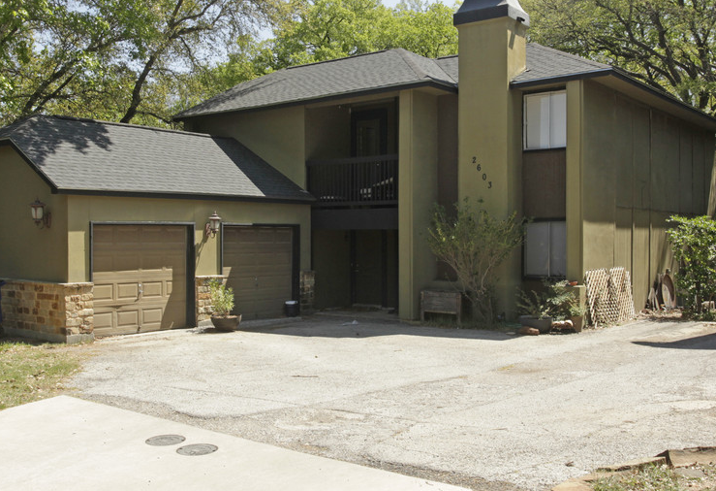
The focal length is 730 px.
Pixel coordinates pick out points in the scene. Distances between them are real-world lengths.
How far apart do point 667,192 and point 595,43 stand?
8640 mm

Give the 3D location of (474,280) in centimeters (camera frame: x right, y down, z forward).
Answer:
(241, 72, 1535)

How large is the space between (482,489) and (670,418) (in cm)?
269

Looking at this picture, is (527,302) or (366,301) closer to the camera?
(527,302)

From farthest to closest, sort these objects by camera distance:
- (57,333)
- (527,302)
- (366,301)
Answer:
(366,301)
(527,302)
(57,333)

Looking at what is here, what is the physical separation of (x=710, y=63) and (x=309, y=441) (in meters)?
22.4

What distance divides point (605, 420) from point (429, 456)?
2.04m

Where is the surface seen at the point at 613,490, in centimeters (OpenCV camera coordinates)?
(173, 165, 512)

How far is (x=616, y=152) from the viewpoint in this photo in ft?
54.2

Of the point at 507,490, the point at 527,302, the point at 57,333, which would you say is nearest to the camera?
the point at 507,490

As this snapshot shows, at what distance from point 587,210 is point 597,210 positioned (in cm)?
59

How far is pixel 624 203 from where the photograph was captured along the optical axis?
55.3 ft

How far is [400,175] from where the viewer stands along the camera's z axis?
1634cm

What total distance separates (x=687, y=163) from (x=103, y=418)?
17916mm

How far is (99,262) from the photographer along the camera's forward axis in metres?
13.6

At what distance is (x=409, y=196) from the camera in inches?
637

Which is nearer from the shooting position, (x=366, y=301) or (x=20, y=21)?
(x=20, y=21)

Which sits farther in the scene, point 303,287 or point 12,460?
point 303,287

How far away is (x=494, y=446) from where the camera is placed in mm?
6539

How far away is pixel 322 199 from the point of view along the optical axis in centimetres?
1805

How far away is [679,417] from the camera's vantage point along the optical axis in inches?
285

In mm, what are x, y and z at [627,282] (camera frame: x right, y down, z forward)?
(6027, 822, 16677)

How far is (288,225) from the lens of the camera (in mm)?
17485
